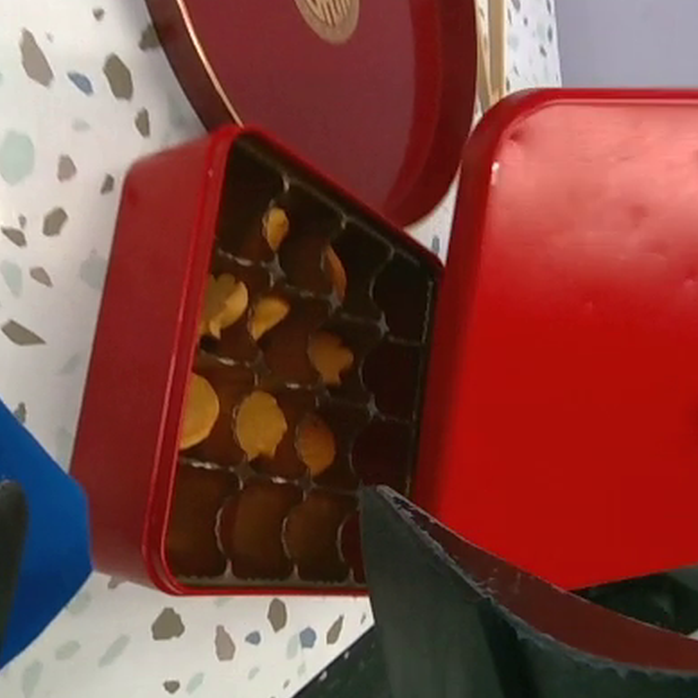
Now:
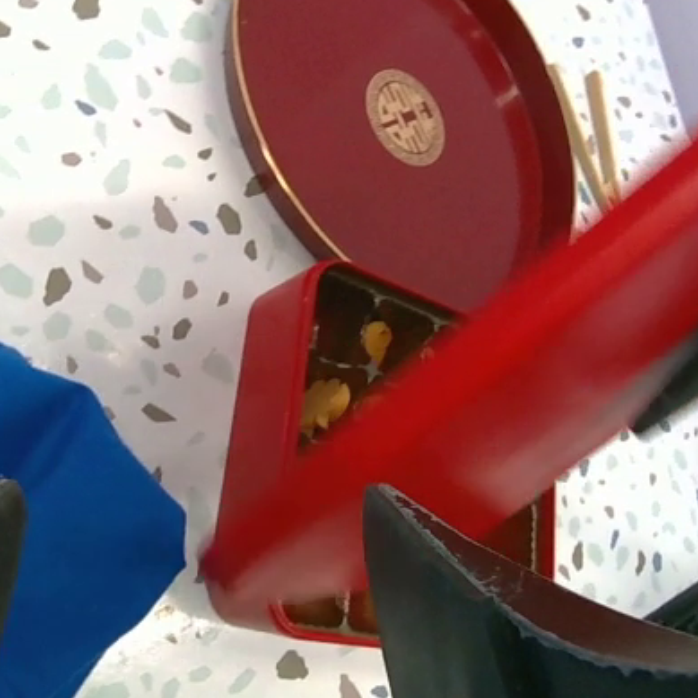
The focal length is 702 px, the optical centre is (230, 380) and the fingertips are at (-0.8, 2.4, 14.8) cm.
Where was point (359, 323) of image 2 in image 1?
[262, 210]
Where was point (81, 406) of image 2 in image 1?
out of view
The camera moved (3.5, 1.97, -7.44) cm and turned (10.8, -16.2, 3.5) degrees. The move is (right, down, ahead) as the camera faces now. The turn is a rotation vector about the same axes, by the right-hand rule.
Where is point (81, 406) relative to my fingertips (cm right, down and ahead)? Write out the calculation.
In image 1: out of view, so can't triangulate
Depth by eye: about 27.0 cm
Right of the camera = (x - centre x) * depth / focal length = (81 - 230) * 27.0 / 702 = -5.7 cm
Down from the camera = (y - centre y) * depth / focal length = (406 - 380) * 27.0 / 702 = 1.0 cm
Offset = (right, down, depth) - fingertips = (-5.7, 1.0, 27.0) - (-0.8, 2.4, 14.8) = (-4.9, -1.4, 12.2) cm
Between the fingers? no
